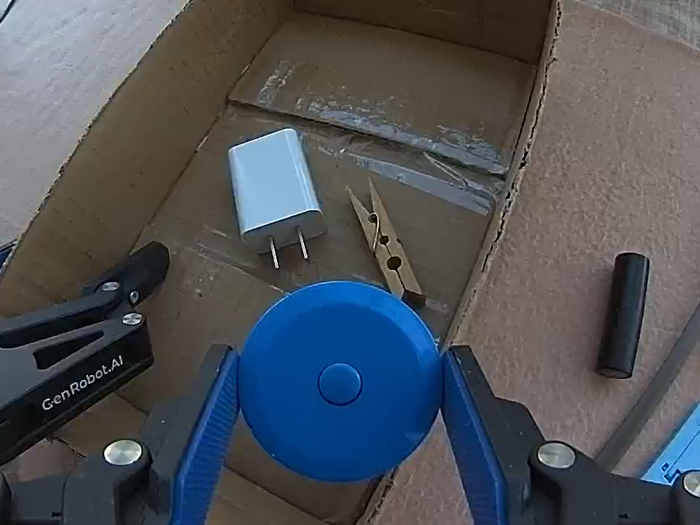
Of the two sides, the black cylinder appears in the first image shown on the right.
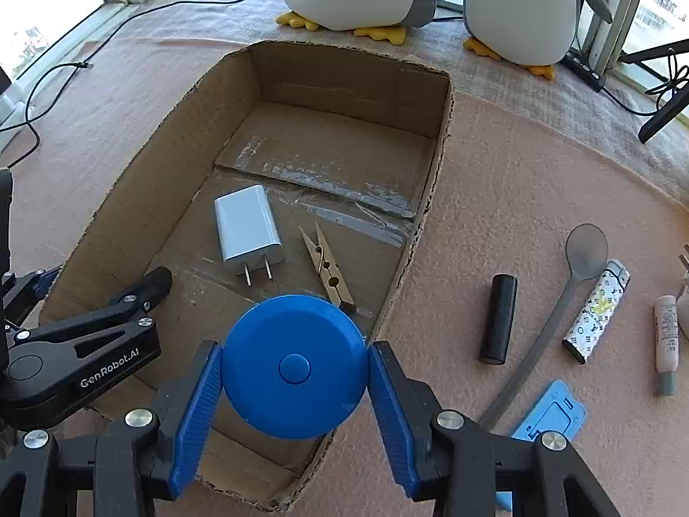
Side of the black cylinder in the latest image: right.
